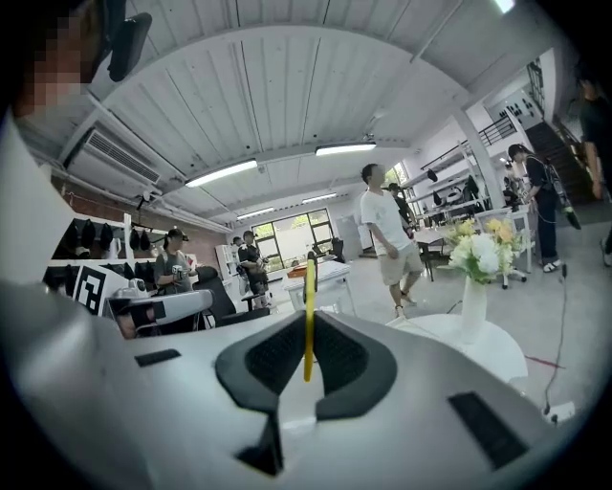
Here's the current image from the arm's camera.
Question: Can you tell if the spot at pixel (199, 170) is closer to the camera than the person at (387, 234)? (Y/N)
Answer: N.

